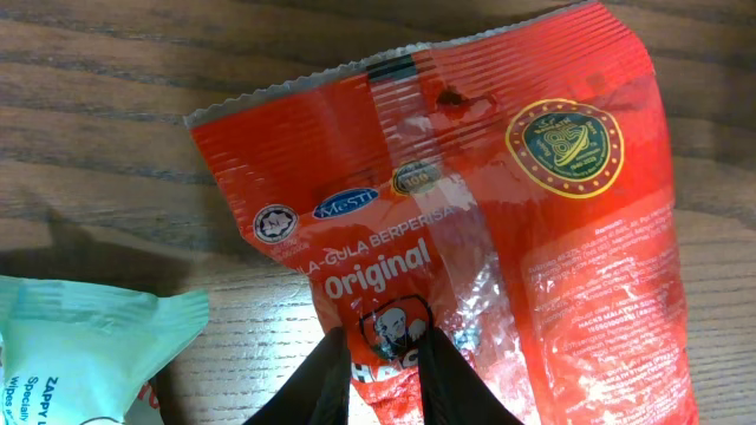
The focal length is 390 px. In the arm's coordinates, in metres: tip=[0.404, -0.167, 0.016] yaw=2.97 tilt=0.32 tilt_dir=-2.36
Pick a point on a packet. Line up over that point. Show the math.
Packet: at (442, 172)
Going straight down, the gripper lands at: (377, 348)
Gap right in the image ~ 0.015 m
Gap up in the image ~ 0.044 m
Image right, in the arm's axes = (cos(yaw), sin(yaw)) = (cos(2.97), sin(2.97)) = (-0.985, 0.171)
Image up, in the arm's axes = (-sin(yaw), cos(yaw)) = (-0.171, -0.985)
Move = gap right * image right + gap up * image up = 0.015 * (-0.985, 0.171) + 0.044 * (-0.171, -0.985) = (-0.022, -0.041) m
Target = tip + move = (0.404, -0.167) + (-0.022, -0.041) = (0.382, -0.208) m
Distance to move = sqrt((-0.022)**2 + (-0.041)**2) = 0.047 m
Already lined up (within 0.02 m)? 0.047 >= 0.02, so no
